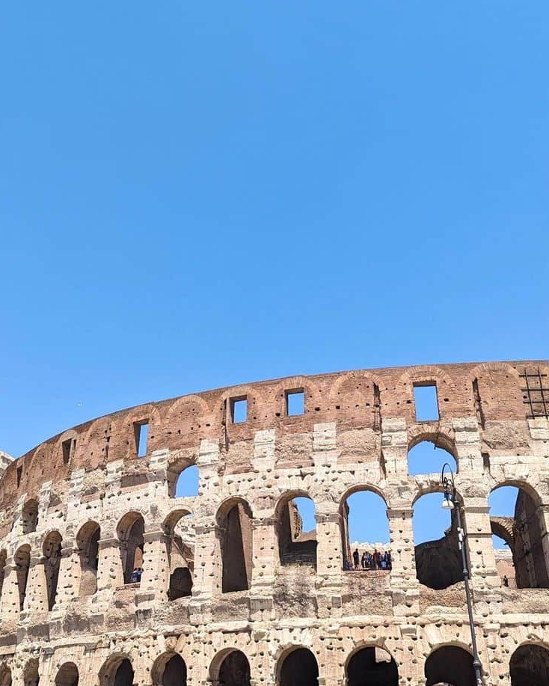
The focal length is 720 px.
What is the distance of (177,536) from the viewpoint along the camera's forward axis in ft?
99.5

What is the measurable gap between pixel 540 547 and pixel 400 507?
5088mm

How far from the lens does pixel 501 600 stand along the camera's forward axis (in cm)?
2247

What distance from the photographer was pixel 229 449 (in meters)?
26.9

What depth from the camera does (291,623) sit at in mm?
23309

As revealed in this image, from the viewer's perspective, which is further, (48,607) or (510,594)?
(48,607)

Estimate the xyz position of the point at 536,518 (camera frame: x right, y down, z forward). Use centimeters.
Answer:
(898, 604, 2469)

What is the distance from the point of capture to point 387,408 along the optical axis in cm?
2582

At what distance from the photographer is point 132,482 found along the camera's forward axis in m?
28.4

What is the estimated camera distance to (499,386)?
84.9 ft

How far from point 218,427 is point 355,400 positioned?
17.7ft

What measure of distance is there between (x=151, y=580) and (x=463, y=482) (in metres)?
11.6

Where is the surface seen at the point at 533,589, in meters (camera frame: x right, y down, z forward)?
(8.15, 7.78, 22.68)

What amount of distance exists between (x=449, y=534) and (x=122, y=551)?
12.6m

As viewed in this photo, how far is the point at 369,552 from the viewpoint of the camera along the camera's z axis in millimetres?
38239

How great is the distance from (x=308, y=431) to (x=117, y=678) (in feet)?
41.2

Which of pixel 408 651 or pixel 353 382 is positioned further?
pixel 353 382

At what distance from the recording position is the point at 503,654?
71.8 feet

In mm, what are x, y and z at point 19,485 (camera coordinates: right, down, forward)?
(-12125, 6794, 34124)

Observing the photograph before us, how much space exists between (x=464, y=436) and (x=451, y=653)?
7.86 meters
